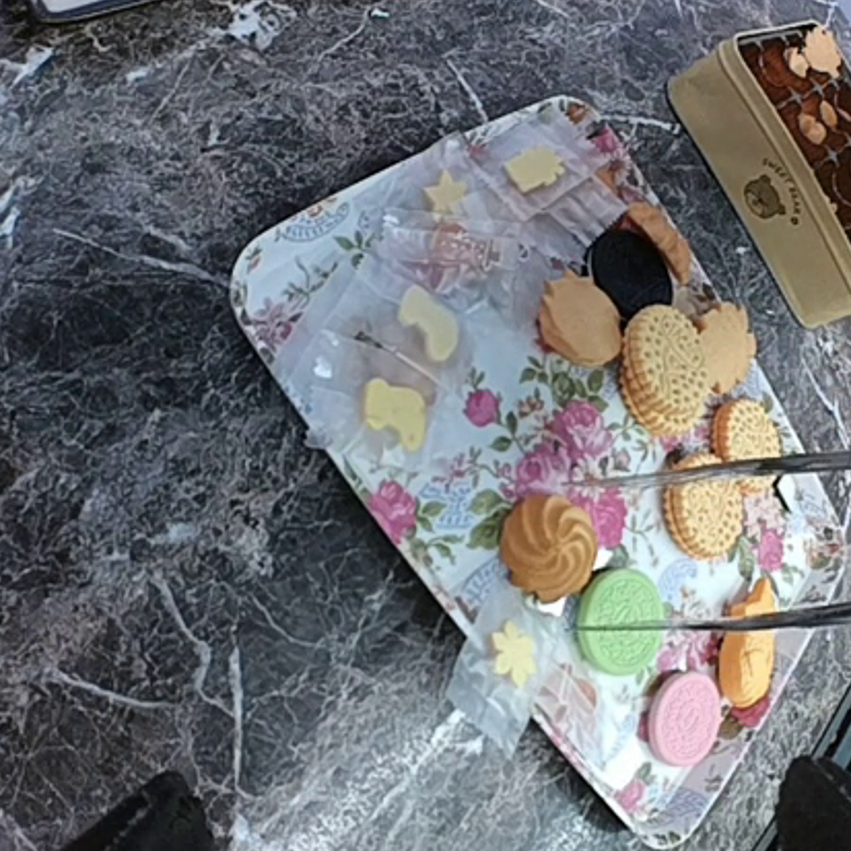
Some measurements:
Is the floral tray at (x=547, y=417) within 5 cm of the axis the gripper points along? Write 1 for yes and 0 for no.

1

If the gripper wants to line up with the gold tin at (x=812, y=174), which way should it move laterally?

right

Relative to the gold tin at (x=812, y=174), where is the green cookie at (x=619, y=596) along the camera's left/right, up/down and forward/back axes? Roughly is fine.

13 cm to the left, 21 cm down, 7 cm back

